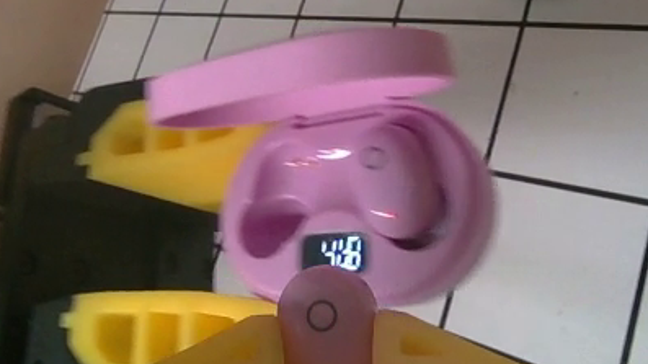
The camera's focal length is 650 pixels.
**Question:** How long is the pink earbud at pixel (392, 173) in reality? Use meters. Round it. Use a full sentence.
**Answer:** The longest visible dimension of the pink earbud at pixel (392, 173) is 0.02 m.

**Question:** Range to the pink earbud at pixel (392, 173)? Use meters. Round it. Use a full sentence.
**Answer:** From the lens, the pink earbud at pixel (392, 173) is about 0.12 m away.

